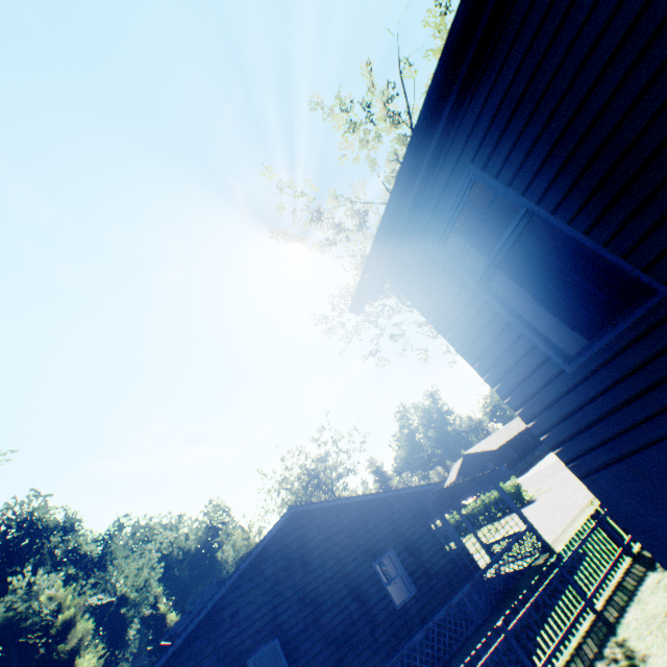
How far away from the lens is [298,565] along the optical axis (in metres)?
12.2

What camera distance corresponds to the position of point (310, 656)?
10.7 m

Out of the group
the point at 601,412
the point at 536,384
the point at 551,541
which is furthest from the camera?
the point at 551,541

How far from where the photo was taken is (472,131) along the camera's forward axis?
3352 mm

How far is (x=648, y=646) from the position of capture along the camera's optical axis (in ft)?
21.1

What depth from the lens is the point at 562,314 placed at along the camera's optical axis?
3.38 metres

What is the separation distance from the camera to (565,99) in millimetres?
2672

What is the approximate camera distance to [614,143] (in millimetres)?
2494

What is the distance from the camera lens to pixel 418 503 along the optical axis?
15266mm

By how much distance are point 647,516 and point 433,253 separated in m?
3.23

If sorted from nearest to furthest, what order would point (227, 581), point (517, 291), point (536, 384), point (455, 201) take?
1. point (536, 384)
2. point (455, 201)
3. point (517, 291)
4. point (227, 581)

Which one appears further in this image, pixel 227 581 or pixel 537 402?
pixel 227 581

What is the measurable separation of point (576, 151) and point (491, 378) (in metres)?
2.33

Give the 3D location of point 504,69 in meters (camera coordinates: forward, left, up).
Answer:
(2.97, -1.53, 2.35)

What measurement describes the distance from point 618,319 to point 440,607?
14.1 meters

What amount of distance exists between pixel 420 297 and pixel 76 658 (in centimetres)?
4043

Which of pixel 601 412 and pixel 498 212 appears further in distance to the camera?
pixel 498 212

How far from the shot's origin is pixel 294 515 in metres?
13.3

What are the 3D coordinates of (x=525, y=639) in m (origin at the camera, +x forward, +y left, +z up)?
(7.75, -4.47, -7.10)

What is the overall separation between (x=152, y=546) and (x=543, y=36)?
332 ft

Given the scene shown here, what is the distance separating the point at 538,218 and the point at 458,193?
893 mm

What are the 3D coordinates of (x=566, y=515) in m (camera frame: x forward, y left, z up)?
(17.08, -11.93, -9.31)
